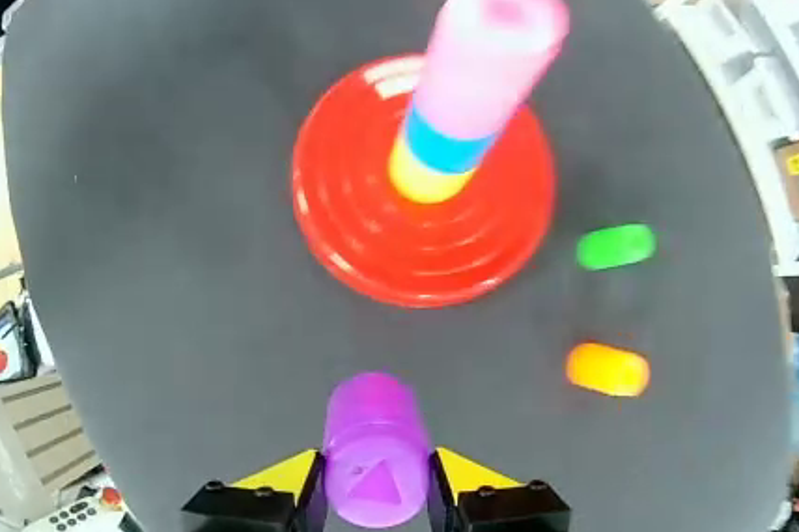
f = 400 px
In standard image coordinates, where y grows downward, which of the pink cylinder seen at (x=501, y=27) or the purple cylinder seen at (x=378, y=441) has the smaller y value?
(a) the pink cylinder (b) the purple cylinder
a
Would the purple cylinder seen at (x=378, y=441) have to shift right in the image to move horizontally toward the pink cylinder seen at (x=501, y=27)?
(a) yes (b) no
a
Does nudging the purple cylinder seen at (x=378, y=441) on its right side, as the camera sees it, move it farther or closer, relative to the pink cylinder seen at (x=501, y=27)?
(a) closer (b) farther
b
